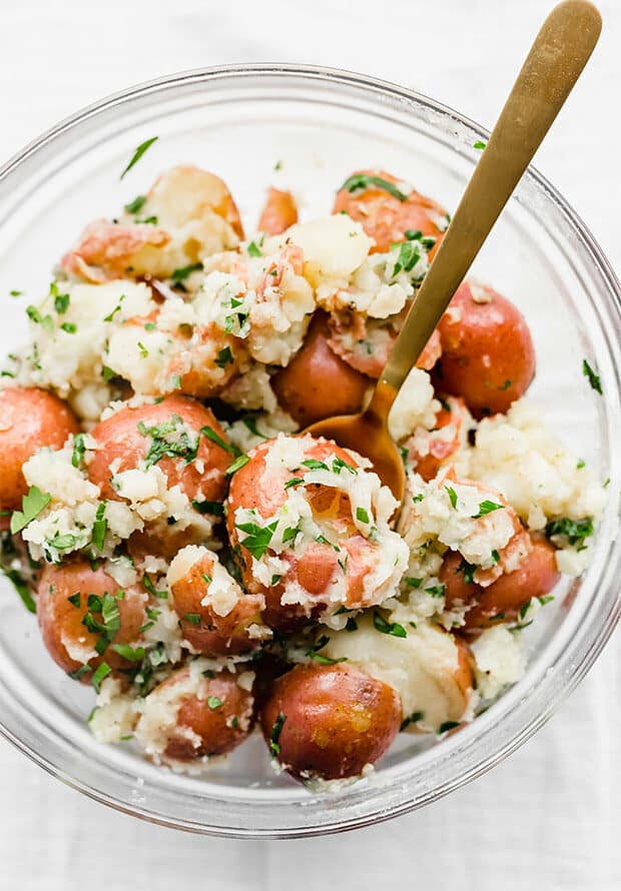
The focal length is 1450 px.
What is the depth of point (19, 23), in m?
0.50
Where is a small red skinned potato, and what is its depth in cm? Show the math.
Position in the image: (302, 551)
Opposite edges: (262, 442), (347, 607)
Size in pixels = √((347 - 262)² + (607 - 442)²) = 186 px
True size ≈ 4.9 cm
Depth = focal length × true size / size in pixels = 1450 × 4.9 / 186 = 38.2 cm
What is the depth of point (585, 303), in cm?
46.1
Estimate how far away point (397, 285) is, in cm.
40.5
